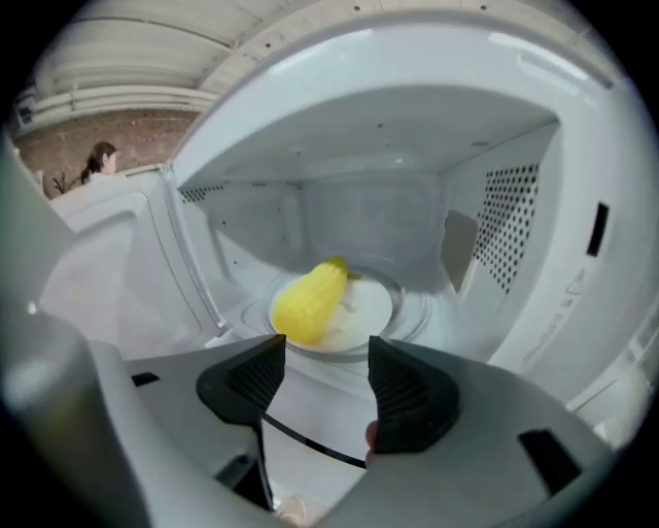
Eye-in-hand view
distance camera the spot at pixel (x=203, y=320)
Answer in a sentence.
In this image, the depth of the spot at pixel (x=203, y=320) is roughly 7 in.
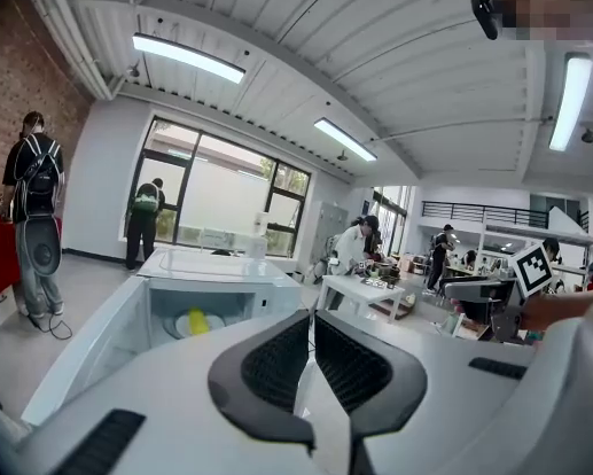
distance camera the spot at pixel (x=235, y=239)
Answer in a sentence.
In this image, the depth of the spot at pixel (x=235, y=239) is roughly 144 in.
